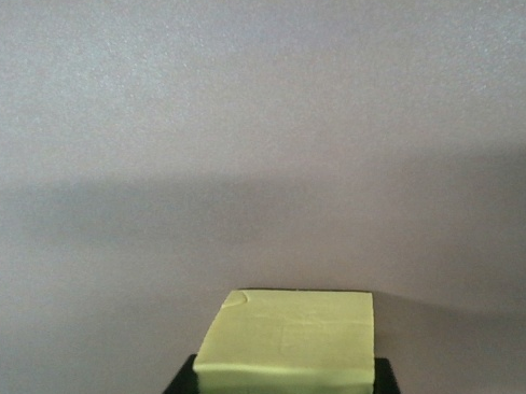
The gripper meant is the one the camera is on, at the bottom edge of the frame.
### In the gripper's frame, where vertically is the pale yellow-green block seen at (284,364) compared with the gripper's line of pointing? A rough figure will do.
2 cm up relative to the gripper axis.

